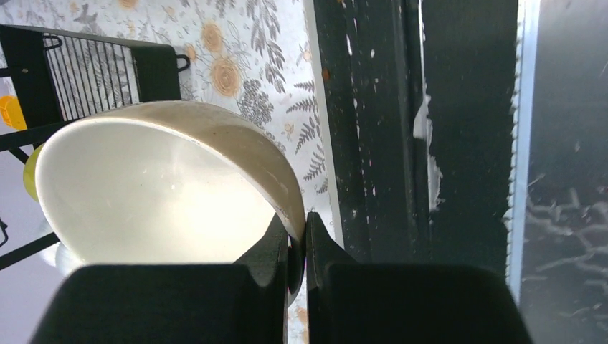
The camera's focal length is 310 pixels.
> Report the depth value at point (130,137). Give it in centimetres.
14.1 centimetres.
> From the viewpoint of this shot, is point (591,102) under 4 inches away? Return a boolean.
False
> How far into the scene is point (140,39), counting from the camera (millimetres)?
375 millimetres.
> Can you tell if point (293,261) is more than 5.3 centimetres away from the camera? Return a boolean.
True
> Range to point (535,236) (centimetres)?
23.4 centimetres.
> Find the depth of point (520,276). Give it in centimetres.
25.0 centimetres.
